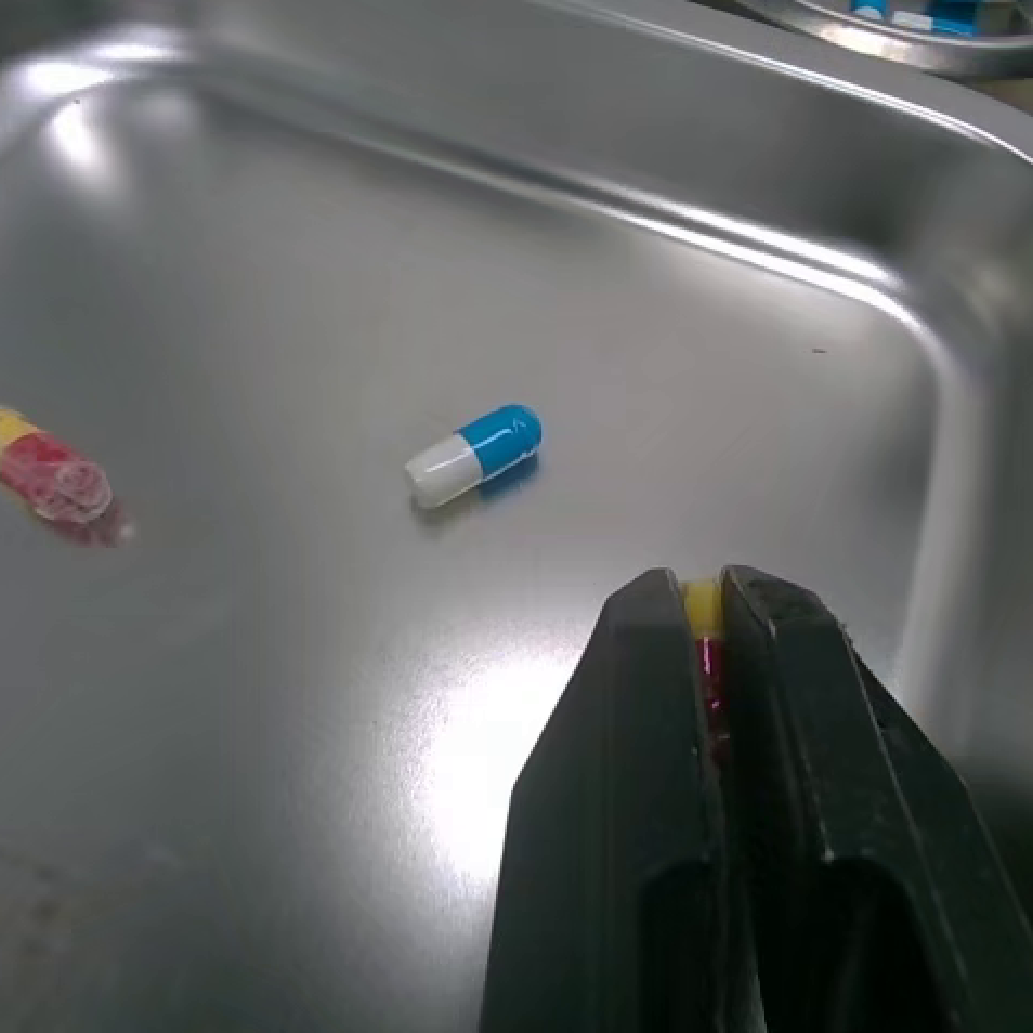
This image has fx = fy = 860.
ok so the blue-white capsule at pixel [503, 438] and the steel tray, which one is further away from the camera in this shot The steel tray.
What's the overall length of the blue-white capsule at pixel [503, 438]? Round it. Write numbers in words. Two centimetres.
